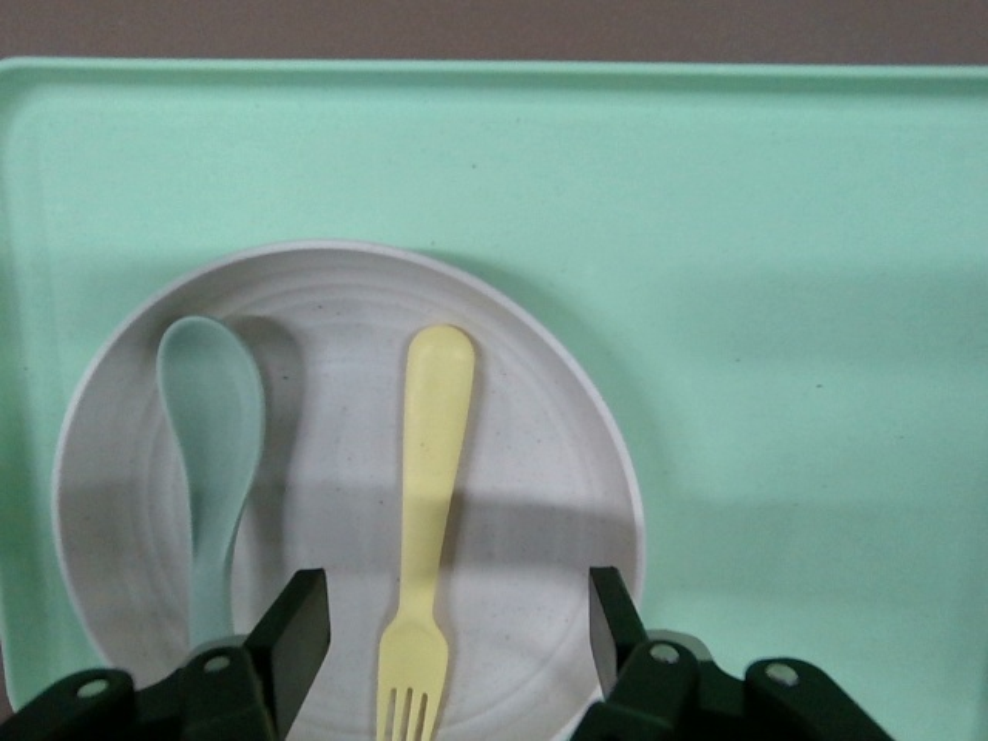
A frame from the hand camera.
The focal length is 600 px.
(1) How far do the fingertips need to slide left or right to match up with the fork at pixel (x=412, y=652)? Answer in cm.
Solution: Looks like 2.0 cm left.
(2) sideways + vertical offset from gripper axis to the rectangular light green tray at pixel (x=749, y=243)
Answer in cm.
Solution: The gripper should go 9.2 cm right and 9.8 cm up.
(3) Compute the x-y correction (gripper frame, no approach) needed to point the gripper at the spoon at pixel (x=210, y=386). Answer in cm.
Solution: Aligning the claw with the spoon at pixel (x=210, y=386) in the end effector's frame takes 8.6 cm left and 5.0 cm up.
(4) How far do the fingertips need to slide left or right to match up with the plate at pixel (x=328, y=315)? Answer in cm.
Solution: Looks like 4.7 cm left.
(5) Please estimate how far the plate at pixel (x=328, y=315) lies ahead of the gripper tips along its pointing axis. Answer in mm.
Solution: About 50 mm along the axis.
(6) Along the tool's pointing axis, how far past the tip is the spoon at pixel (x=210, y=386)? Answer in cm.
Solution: Roughly 4.5 cm ahead of the tips.
